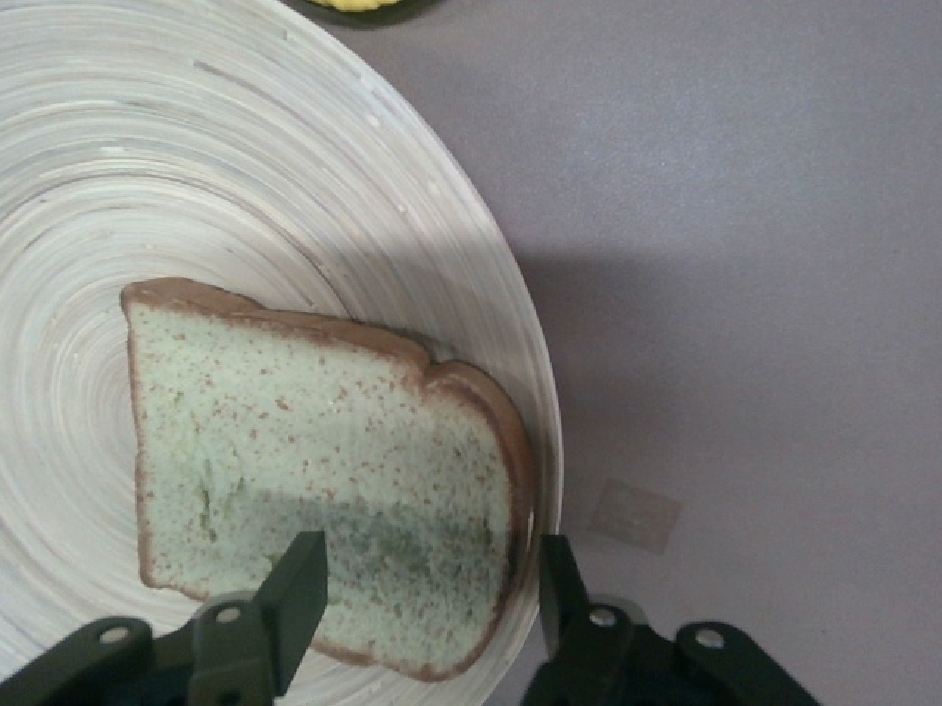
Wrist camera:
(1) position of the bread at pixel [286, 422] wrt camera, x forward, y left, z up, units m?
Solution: (0.172, 0.057, -0.020)
